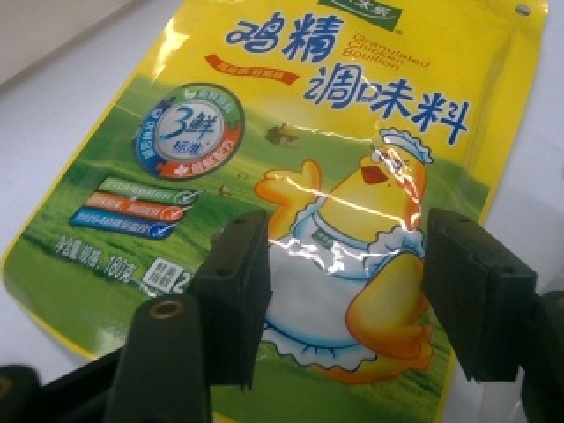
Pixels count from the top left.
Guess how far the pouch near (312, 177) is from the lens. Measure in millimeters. 122 mm
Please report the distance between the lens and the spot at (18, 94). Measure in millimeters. 179 mm
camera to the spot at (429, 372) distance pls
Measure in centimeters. 10.4 cm
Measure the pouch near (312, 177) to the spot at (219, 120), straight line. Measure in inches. 1.7 in
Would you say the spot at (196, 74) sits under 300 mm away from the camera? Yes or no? Yes
